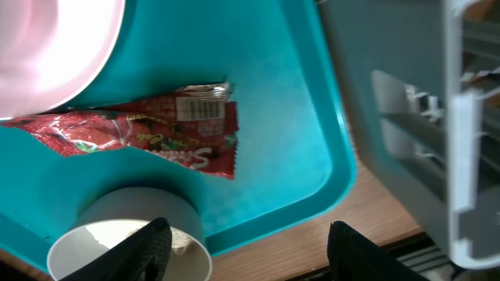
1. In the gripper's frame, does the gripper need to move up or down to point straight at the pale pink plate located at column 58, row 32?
up
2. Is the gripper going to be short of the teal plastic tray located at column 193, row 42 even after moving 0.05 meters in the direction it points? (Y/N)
Y
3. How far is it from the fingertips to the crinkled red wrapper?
approx. 0.087 meters
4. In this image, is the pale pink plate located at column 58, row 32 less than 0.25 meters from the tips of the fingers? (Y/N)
Y
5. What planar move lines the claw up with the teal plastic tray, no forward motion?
0.035 meters to the left and 0.058 meters up
